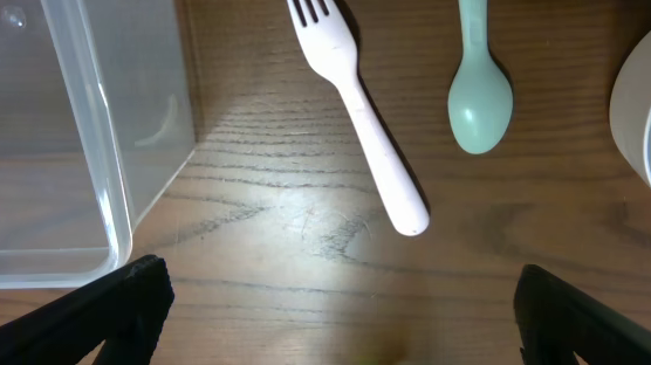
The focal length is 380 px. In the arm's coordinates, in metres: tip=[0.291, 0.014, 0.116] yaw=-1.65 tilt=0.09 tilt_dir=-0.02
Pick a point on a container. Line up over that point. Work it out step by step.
Container: pixel (53, 191)
Where the gripper would land: (340, 139)
Offset right in the image ≈ -0.176 m
Offset up in the image ≈ -0.035 m
Image right, in the arm's axes = (cos(yaw), sin(yaw)) = (cos(-1.65), sin(-1.65)) = (-0.079, -0.997)
Image up, in the arm's axes = (-sin(yaw), cos(yaw)) = (0.997, -0.079)
Move = offset right * image right + offset up * image up = -0.176 * (-0.079, -0.997) + (-0.035) * (0.997, -0.079) = (-0.021, 0.178) m
Target = tip + move = (0.291, 0.014) + (-0.021, 0.178) = (0.270, 0.192) m
Distance to move = sqrt((-0.021)^2 + 0.178^2) = 0.179 m
Lined up already (within 0.02 m)? 0.179 >= 0.02, so no
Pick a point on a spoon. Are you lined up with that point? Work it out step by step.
Spoon: pixel (479, 100)
Where the gripper would land: (340, 139)
Offset right in the image ≈ 0.072 m
Offset up in the image ≈ 0.026 m
Image right, in the arm's axes = (cos(yaw), sin(yaw)) = (cos(-1.65), sin(-1.65)) = (-0.079, -0.997)
Image up, in the arm's axes = (-sin(yaw), cos(yaw)) = (0.997, -0.079)
Move = offset right * image right + offset up * image up = 0.072 * (-0.079, -0.997) + 0.026 * (0.997, -0.079) = (0.020, -0.074) m
Target = tip + move = (0.291, 0.014) + (0.020, -0.074) = (0.311, -0.060) m
Distance to move = sqrt(0.020^2 + (-0.074)^2) = 0.077 m
Lined up (within 0.02 m)? 0.077 >= 0.02, so no
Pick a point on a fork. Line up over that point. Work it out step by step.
Fork: pixel (326, 39)
Where the gripper would land: (340, 139)
Offset right in the image ≈ -0.007 m
Offset up in the image ≈ 0.056 m
Image right, in the arm's axes = (cos(yaw), sin(yaw)) = (cos(-1.65), sin(-1.65)) = (-0.079, -0.997)
Image up, in the arm's axes = (-sin(yaw), cos(yaw)) = (0.997, -0.079)
Move = offset right * image right + offset up * image up = -0.007 * (-0.079, -0.997) + 0.056 * (0.997, -0.079) = (0.056, 0.003) m
Target = tip + move = (0.291, 0.014) + (0.056, 0.003) = (0.347, 0.017) m
Distance to move = sqrt(0.056^2 + 0.003^2) = 0.056 m
Lined up already (within 0.02 m)? 0.056 >= 0.02, so no
